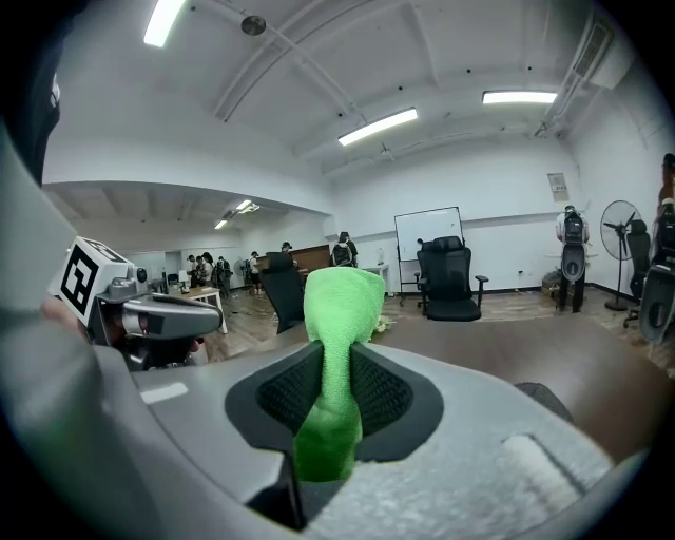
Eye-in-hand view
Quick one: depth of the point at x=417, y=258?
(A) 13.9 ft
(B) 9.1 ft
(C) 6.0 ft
B

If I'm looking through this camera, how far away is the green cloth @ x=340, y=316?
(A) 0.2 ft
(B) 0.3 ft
B

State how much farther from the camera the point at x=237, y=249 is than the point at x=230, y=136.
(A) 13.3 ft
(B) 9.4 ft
A

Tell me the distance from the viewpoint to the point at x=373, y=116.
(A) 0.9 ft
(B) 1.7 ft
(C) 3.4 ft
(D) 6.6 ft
D

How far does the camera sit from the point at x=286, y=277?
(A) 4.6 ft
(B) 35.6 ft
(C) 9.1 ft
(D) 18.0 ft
A

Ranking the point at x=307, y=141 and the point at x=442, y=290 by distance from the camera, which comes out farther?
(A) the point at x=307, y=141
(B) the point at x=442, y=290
A

